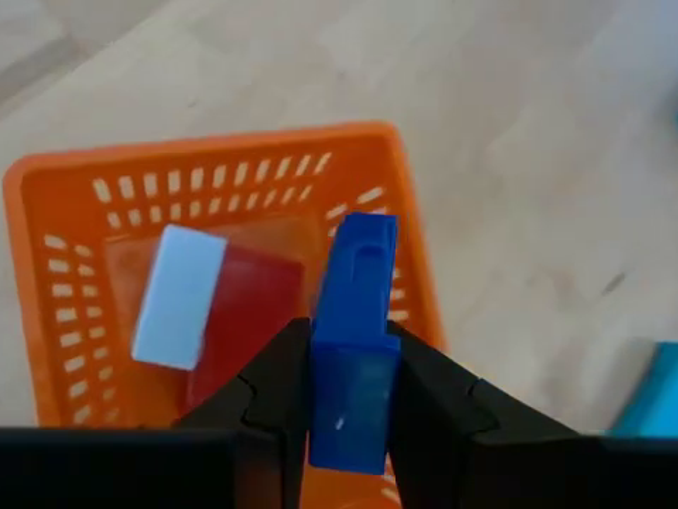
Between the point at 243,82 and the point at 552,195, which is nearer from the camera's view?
the point at 243,82

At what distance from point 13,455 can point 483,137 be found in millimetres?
228

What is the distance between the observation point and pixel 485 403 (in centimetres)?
6.8

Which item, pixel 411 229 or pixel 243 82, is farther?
pixel 243 82

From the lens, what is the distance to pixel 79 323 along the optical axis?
13.6cm

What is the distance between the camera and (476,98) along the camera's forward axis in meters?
0.23

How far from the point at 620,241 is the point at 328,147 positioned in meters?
0.19

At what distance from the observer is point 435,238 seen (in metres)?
0.21

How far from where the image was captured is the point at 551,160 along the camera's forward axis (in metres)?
0.24

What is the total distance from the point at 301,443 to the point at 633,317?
0.24m

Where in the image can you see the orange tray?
[55,191]

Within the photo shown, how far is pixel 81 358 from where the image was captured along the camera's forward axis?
0.441 ft

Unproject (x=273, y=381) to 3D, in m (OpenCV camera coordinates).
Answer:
(-0.011, 0.020, 0.071)

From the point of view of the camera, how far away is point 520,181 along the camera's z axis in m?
0.23

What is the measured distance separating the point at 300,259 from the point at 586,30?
208mm

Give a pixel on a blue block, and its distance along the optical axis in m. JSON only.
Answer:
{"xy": [351, 340], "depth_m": 0.083}

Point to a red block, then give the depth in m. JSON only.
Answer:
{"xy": [253, 303], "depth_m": 0.155}

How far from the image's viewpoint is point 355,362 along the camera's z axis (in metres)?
0.08

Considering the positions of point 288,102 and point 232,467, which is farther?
point 288,102

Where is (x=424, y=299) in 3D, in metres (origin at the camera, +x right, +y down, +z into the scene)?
(0.027, 0.014, 0.151)
